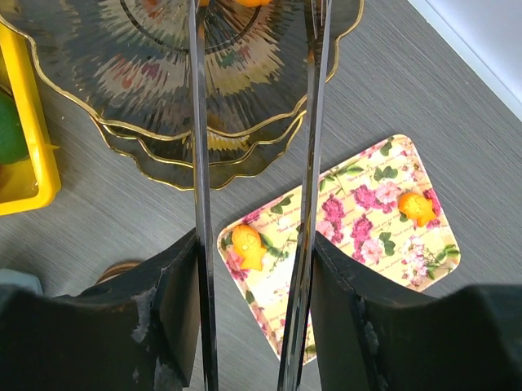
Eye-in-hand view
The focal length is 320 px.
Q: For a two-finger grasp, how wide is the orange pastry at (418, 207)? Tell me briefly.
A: Probably around 0.034 meters.
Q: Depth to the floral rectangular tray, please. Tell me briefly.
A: Close to 0.431 meters.
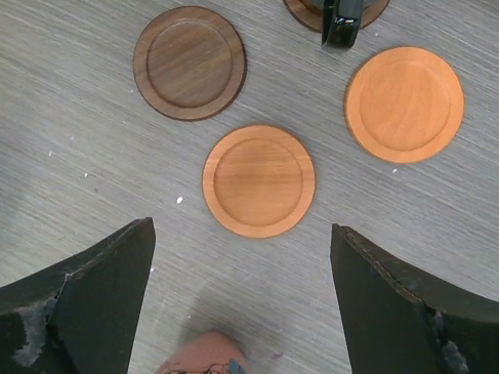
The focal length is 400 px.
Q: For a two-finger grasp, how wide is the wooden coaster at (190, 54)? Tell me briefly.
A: Probably around 0.087 meters.
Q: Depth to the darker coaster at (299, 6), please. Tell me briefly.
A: Close to 0.307 meters.
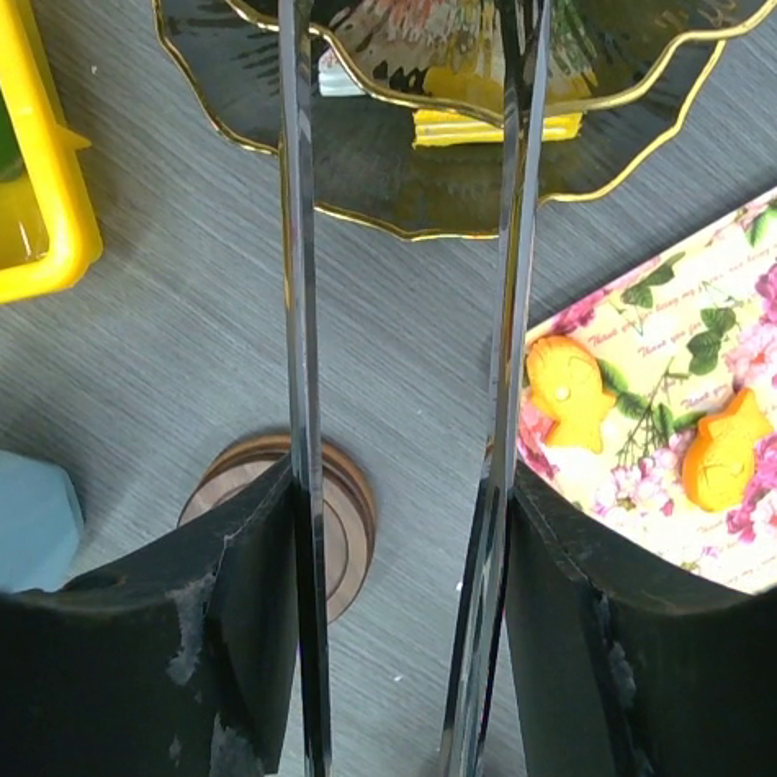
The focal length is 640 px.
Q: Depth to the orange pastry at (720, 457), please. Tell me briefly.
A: Close to 0.313 meters.
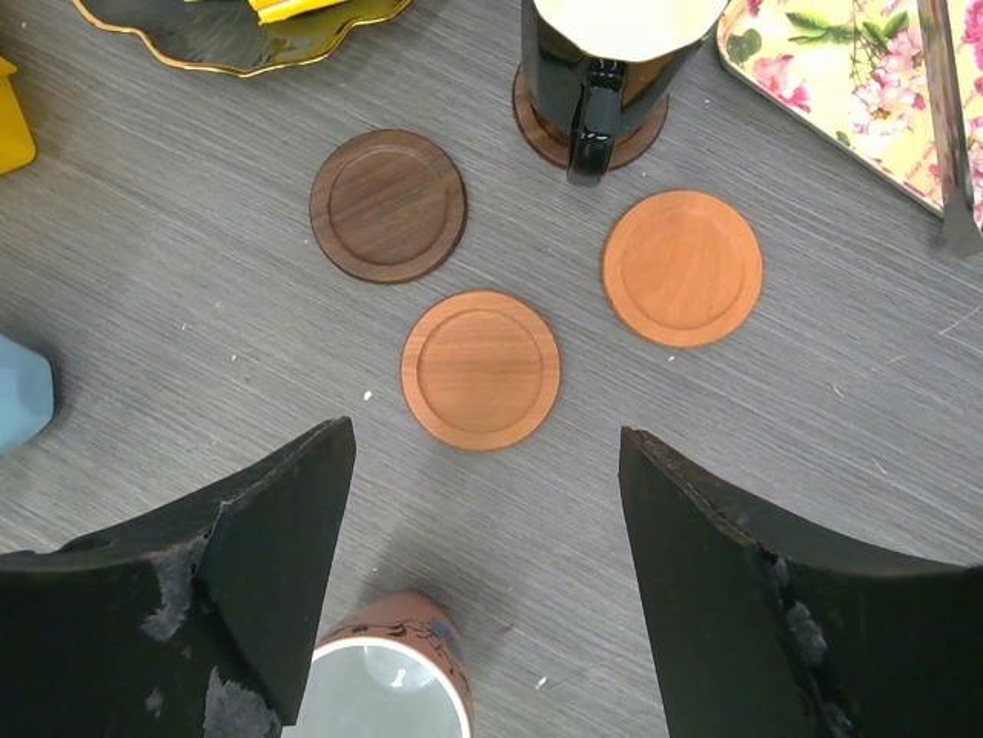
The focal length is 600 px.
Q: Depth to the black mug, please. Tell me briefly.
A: Close to 0.240 meters.
